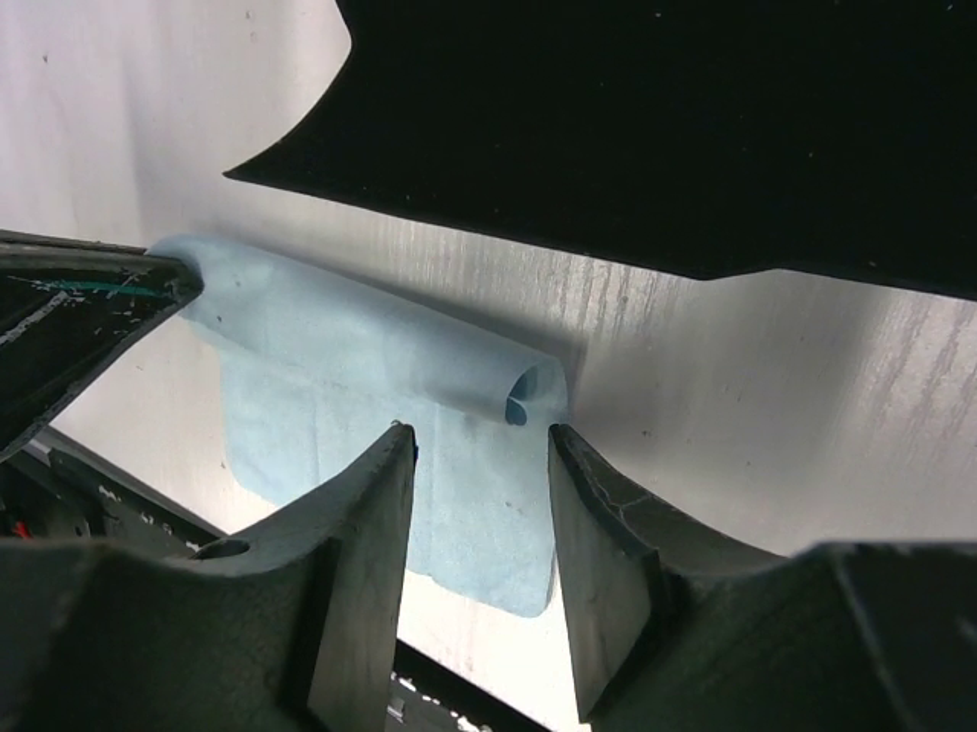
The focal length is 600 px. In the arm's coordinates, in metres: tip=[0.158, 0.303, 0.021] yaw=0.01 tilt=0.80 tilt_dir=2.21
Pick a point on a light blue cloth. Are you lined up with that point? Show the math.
Light blue cloth: pixel (330, 359)
Spot straight below the gripper: (502, 422)
Offset right in the image ~ -0.054 m
Offset up in the image ~ 0.012 m
Image right, in the arm's axes = (cos(yaw), sin(yaw)) = (cos(0.01), sin(0.01)) = (1.000, 0.010)
Image up, in the arm's axes = (-sin(yaw), cos(yaw)) = (-0.010, 1.000)
Move = offset right * image right + offset up * image up = -0.054 * (1.000, 0.010) + 0.012 * (-0.010, 1.000) = (-0.054, 0.011) m
New position = tip + move = (0.158, 0.303) + (-0.054, 0.011) = (0.104, 0.314) m
Length of the move = sqrt((-0.054)**2 + 0.011**2) = 0.055 m
Lined up (within 0.02 m)? 0.055 >= 0.02, so no
